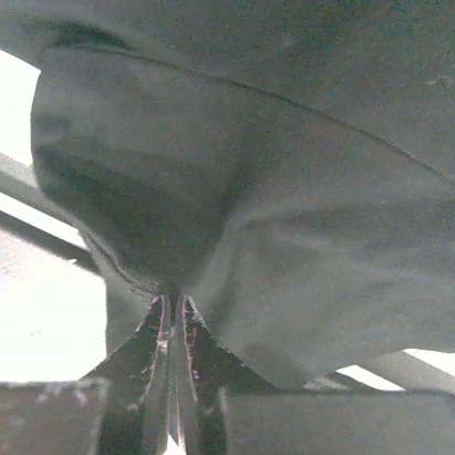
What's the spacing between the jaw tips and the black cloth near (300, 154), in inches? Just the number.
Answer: 3.6
